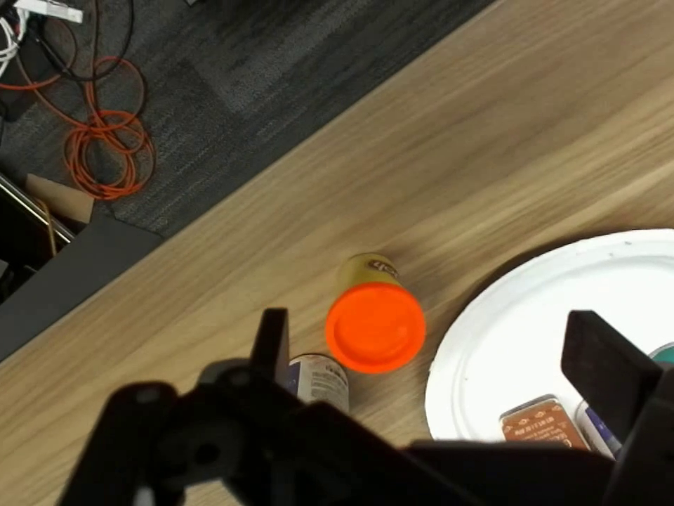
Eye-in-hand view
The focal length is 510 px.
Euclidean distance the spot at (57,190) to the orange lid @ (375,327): 138.4 centimetres.
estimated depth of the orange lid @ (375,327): 26.1 centimetres.
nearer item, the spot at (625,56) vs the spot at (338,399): The spot at (625,56).
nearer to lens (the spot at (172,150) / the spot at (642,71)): The spot at (642,71).
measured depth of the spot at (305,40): 123.6 centimetres.
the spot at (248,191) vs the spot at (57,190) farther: The spot at (57,190).
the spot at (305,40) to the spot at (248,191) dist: 106.3 centimetres.
